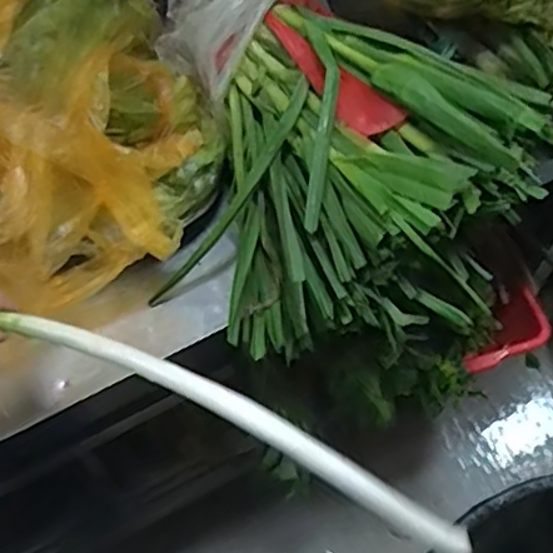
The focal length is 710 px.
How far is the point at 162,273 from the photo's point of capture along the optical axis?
78.4 cm

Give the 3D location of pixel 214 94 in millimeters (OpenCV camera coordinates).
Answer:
(-68, -199, 794)

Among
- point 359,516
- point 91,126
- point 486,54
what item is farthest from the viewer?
point 359,516

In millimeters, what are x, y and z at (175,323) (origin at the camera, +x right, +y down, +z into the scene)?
(-110, 52, 772)

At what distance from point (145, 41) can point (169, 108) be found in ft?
0.246

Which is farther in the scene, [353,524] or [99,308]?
[353,524]

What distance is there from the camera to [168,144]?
76.5 centimetres

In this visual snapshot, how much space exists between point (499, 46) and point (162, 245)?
523 millimetres

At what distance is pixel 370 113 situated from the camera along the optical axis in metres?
0.718

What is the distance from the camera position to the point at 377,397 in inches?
38.47

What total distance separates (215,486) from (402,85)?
2.910 feet

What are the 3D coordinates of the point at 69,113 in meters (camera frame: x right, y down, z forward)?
(-0.180, -0.141, 0.625)

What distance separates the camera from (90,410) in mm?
760

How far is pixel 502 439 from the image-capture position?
1.558 m

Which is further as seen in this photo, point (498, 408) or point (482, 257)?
point (498, 408)

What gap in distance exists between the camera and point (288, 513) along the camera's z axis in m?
1.354

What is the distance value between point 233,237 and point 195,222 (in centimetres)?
4.5

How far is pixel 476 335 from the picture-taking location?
1.048 meters

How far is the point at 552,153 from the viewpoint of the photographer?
2.851 ft

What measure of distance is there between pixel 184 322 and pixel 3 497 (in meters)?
0.494

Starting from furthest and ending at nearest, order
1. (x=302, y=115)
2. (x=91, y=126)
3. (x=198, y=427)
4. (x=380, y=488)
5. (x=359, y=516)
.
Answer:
(x=359, y=516) > (x=198, y=427) > (x=302, y=115) > (x=91, y=126) > (x=380, y=488)

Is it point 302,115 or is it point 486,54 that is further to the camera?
point 486,54

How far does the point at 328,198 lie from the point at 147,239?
0.593ft
